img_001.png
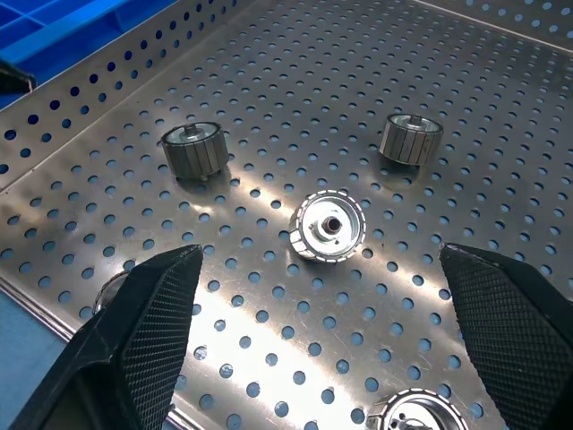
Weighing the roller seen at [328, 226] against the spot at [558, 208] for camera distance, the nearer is the roller seen at [328, 226].
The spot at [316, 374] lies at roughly 0.179 m from the camera.
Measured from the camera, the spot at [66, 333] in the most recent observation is 0.178 m away.
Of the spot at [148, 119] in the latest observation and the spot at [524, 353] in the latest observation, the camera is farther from the spot at [148, 119] in the latest observation.
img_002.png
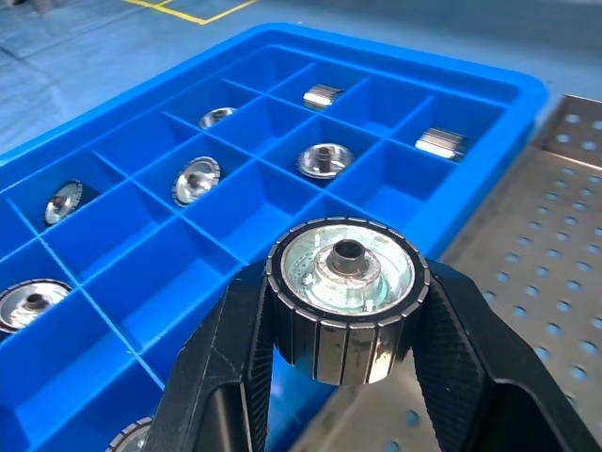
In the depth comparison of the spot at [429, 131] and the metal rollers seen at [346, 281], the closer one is the metal rollers seen at [346, 281].
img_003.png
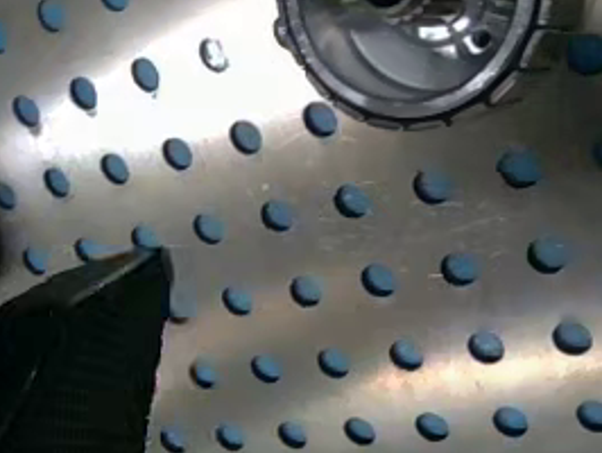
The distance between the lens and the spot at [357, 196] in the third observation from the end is 0.238 m.
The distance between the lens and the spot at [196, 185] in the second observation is 0.235 m.
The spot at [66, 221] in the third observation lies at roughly 0.218 m from the camera.
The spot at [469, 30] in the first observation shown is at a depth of 0.350 m.
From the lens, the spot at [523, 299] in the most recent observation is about 0.170 m away.
